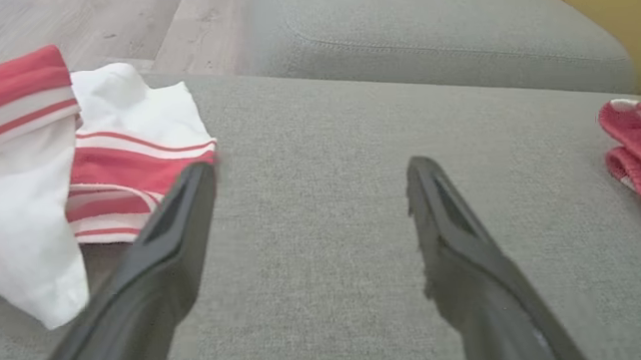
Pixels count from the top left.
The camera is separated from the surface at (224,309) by 0.230 metres.
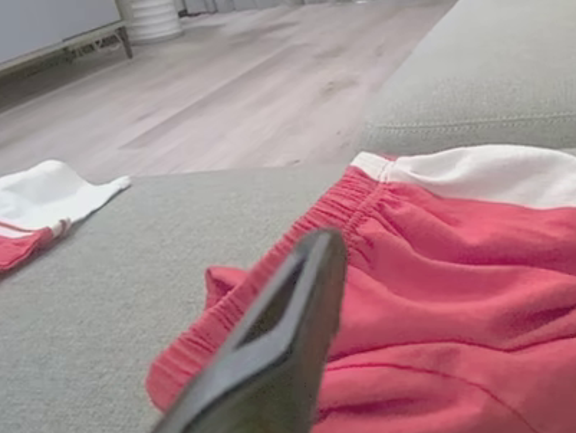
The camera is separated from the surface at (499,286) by 0.239 metres.
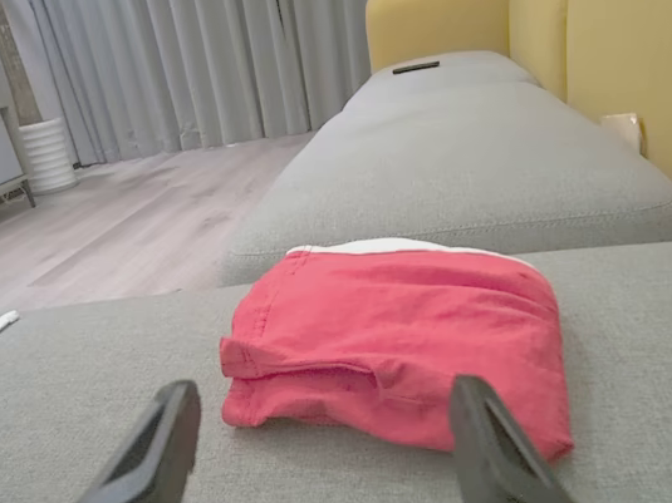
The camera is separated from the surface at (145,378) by 0.364 metres.
